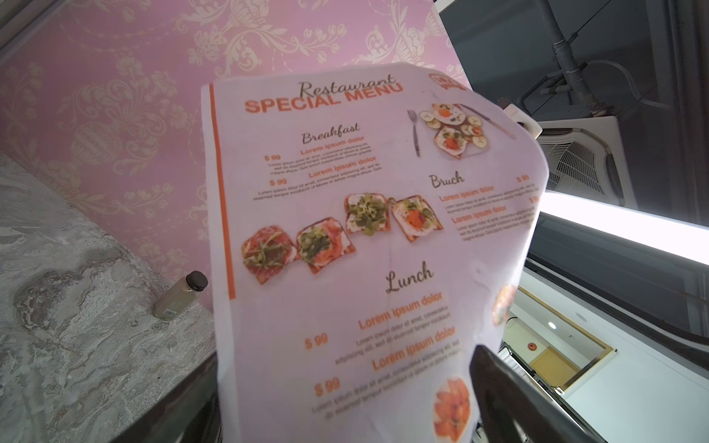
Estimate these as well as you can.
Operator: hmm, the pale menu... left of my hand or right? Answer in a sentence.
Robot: With the gripper as reference, the pale menu sits to the right.
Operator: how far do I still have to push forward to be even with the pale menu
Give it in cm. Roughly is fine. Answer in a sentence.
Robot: For the fingertips to be even with the pale menu, the arm must advance 7 centimetres.
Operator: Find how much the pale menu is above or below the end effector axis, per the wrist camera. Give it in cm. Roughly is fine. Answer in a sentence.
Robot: The up/down offset of the pale menu from the tool axis, in the end effector's frame, is 4 centimetres up.
